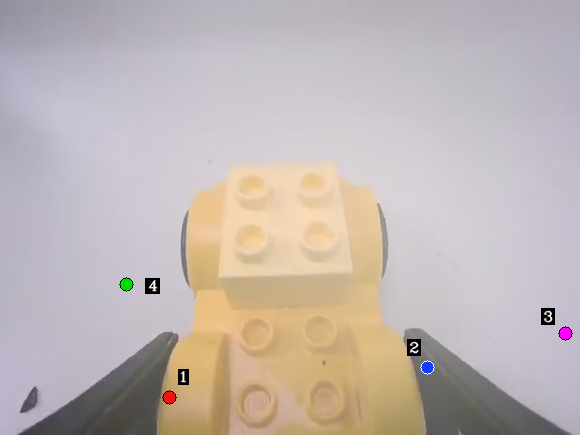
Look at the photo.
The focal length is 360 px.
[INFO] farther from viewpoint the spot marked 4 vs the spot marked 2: spot marked 4
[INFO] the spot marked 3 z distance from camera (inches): 4
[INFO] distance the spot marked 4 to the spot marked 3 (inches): 6
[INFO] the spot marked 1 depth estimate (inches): 3
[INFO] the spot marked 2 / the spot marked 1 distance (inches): 2
